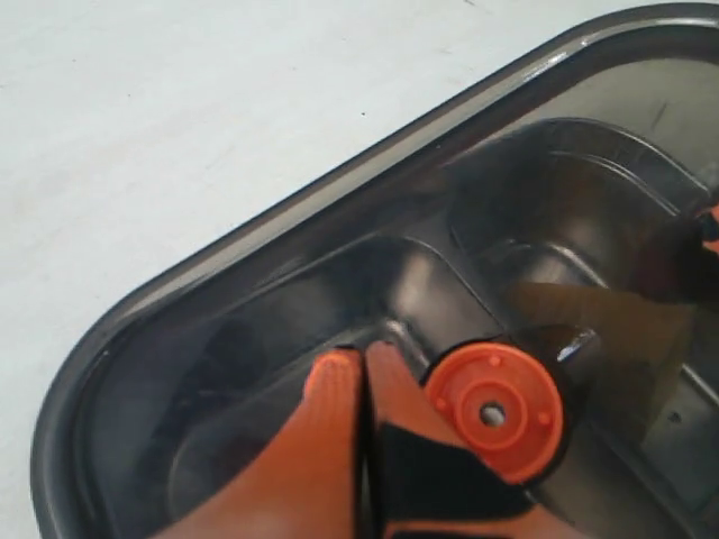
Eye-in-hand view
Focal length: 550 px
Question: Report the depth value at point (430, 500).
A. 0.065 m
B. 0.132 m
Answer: A

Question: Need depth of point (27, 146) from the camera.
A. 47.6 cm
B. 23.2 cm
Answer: B

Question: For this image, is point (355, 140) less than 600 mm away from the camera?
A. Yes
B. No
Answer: A

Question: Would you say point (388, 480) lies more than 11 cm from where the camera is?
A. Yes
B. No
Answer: B

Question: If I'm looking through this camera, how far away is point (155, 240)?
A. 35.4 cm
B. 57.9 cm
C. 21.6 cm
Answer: C

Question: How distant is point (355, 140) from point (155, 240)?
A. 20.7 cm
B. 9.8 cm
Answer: B

